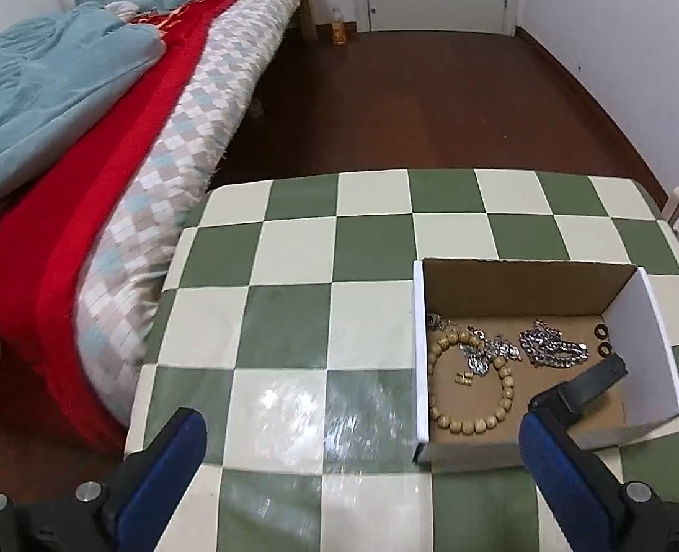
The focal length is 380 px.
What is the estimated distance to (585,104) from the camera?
49.34 inches

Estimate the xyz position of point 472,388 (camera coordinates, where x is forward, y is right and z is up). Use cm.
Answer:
(26.1, 9.8, -8.3)

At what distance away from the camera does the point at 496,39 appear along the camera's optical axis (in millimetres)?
1778

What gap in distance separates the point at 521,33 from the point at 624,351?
2.282 m

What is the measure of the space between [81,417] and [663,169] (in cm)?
152.9

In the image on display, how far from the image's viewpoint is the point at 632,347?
22.6 cm

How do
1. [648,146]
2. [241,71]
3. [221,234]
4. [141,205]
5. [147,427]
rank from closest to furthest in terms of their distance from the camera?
[147,427] → [221,234] → [141,205] → [241,71] → [648,146]

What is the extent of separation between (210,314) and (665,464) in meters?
0.418

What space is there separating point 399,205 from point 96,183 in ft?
1.252

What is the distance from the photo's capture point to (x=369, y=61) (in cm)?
162.5

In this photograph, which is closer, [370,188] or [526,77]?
[370,188]

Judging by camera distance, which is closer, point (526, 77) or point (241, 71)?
point (241, 71)

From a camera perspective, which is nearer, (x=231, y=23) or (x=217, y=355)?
(x=217, y=355)

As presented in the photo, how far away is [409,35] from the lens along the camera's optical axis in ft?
6.033

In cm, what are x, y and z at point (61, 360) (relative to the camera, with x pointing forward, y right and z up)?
(31.8, -29.8, -8.3)

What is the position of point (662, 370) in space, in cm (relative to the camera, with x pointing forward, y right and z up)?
(18.3, 22.0, -6.1)

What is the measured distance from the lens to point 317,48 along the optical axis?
71.33 inches

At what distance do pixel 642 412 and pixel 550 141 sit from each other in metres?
1.232

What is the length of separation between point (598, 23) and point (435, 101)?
0.801 meters

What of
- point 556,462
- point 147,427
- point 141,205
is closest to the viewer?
point 556,462

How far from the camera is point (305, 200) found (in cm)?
40.1

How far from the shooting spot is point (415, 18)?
181.5cm

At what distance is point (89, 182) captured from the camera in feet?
1.360
